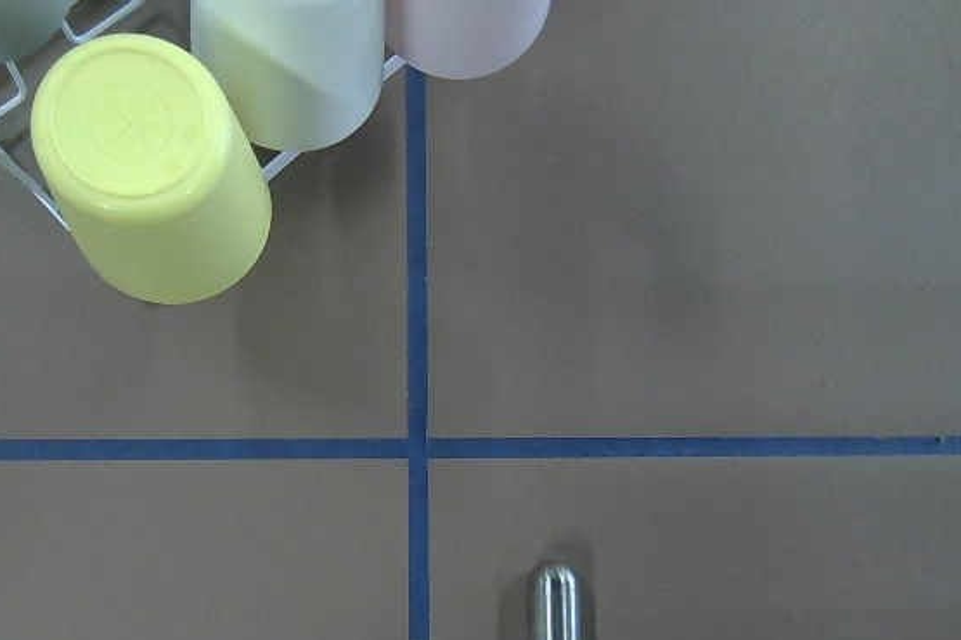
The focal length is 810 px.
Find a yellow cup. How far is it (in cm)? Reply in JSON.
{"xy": [144, 154], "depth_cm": 23.3}
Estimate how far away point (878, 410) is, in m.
0.41
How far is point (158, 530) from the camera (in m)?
0.38
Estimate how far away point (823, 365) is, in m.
0.41
